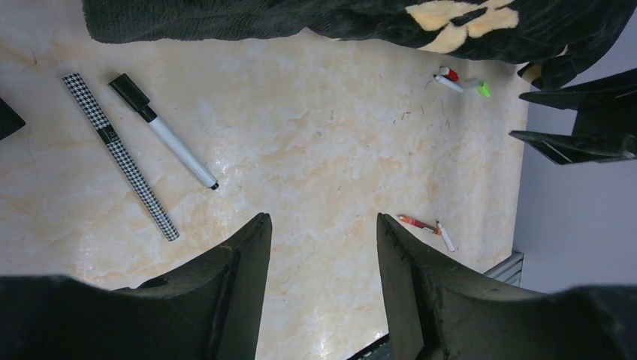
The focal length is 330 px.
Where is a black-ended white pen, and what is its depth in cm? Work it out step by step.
Location: (122, 85)
Edge pixels: (116, 78), (218, 186)
Apparent size = sqrt((218 - 116)^2 + (186 - 78)^2) = 149 px
Actual size ≈ 10.3 cm
Depth = focal length * actual size / apparent size = 330 * 10.3 / 149 = 22.8 cm
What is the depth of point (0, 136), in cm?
17.7
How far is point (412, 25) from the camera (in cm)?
26.6
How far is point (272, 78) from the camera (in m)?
0.294
